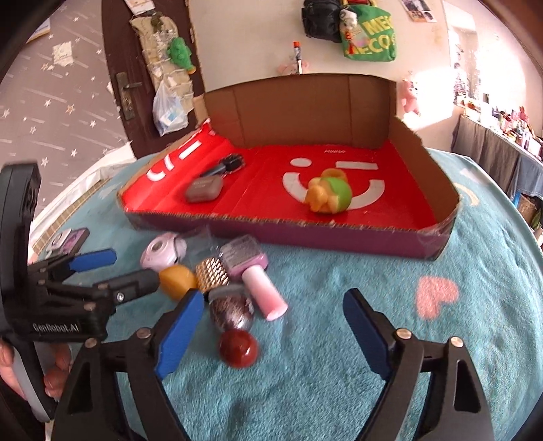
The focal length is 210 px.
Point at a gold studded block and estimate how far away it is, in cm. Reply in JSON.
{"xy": [212, 270], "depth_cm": 15.7}
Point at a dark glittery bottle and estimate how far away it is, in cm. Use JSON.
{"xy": [232, 308], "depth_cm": 12.9}
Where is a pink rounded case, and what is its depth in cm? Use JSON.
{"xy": [163, 253], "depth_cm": 17.7}
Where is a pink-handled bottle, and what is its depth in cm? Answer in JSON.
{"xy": [258, 282], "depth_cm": 15.1}
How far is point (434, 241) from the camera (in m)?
0.127
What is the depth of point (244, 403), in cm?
9.9
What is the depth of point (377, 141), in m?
0.312
